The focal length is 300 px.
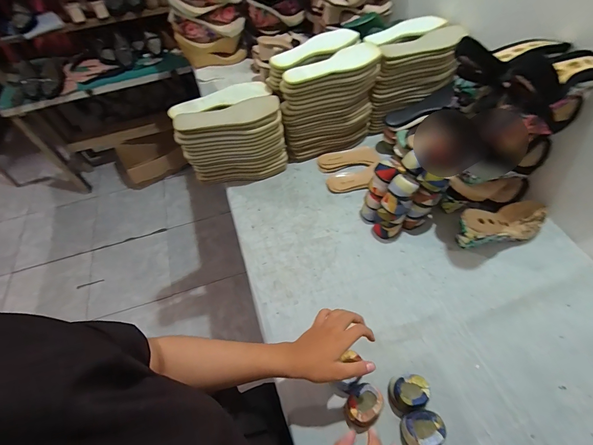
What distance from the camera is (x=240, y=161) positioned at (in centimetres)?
76.9

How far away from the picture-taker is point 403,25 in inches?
31.75

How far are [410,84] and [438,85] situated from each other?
81 mm

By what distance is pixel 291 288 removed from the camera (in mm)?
629

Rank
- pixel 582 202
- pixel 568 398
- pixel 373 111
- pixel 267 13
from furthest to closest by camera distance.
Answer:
pixel 267 13, pixel 373 111, pixel 582 202, pixel 568 398

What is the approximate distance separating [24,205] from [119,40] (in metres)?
1.074

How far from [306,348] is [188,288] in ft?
3.755

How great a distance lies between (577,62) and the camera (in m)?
0.476

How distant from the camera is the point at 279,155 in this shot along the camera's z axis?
0.801m

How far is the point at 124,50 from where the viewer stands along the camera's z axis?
4.804 feet

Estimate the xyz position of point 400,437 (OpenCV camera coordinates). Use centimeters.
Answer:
(16.2, 33.6, 47.1)

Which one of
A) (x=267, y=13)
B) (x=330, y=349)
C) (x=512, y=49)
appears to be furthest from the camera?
(x=267, y=13)

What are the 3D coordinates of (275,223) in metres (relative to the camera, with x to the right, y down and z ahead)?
(-0.051, 0.003, 0.730)

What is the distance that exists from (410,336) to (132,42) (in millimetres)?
1712

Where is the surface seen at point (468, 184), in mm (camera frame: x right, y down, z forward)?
(358, -78, 627)

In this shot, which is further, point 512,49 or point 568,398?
point 512,49

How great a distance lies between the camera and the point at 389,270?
24.99 inches

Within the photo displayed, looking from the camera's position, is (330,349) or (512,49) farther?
(512,49)

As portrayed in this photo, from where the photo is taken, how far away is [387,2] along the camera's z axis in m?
0.992

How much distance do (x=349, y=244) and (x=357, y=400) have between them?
0.313 m

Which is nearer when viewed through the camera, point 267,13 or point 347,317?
point 347,317

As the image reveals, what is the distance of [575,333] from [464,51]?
538 millimetres

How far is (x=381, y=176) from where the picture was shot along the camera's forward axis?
24.91 inches
